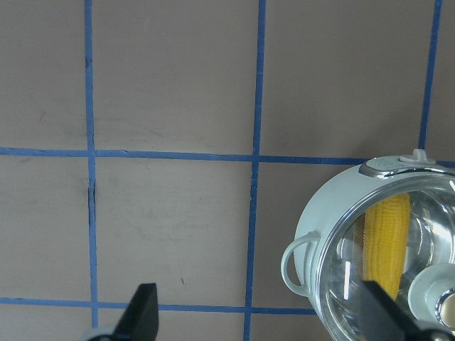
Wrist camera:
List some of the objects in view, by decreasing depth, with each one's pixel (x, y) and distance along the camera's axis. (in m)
glass pot lid: [400, 236], 0.395 m
yellow corn cob: [387, 222], 0.394 m
white pot: [320, 265], 0.363 m

